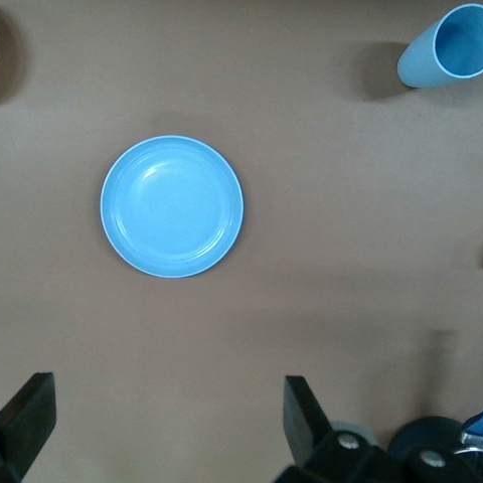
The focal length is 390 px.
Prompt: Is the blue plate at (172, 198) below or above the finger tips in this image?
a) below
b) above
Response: b

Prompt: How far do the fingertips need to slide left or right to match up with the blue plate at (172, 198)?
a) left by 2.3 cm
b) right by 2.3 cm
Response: a

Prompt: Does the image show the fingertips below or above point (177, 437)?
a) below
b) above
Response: b

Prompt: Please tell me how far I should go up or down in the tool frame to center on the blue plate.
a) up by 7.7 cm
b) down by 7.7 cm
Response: a

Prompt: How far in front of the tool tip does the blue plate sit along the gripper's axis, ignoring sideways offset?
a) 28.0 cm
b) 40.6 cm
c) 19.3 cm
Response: b

